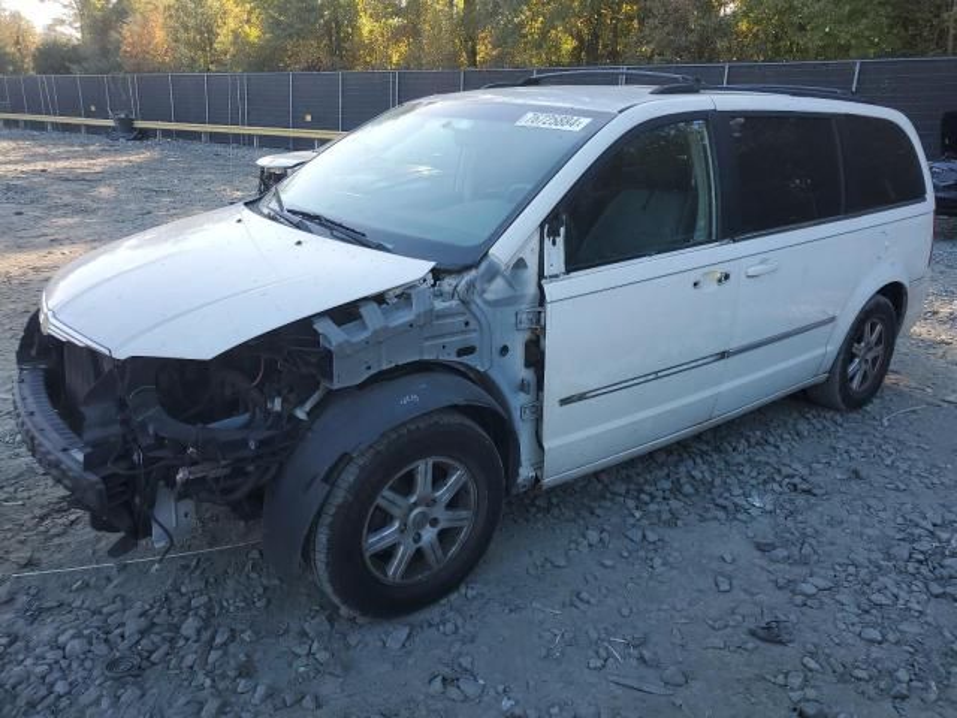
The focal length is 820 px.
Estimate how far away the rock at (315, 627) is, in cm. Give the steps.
Edge pixels: (306, 633), (330, 623)
Physical size ≈ 9.3 cm
Size in pixels = sqrt((330 - 306)^2 + (633 - 623)^2) = 26 px
Depth = focal length * physical size / size in pixels = 820 * 9.3 / 26 = 293.3 cm
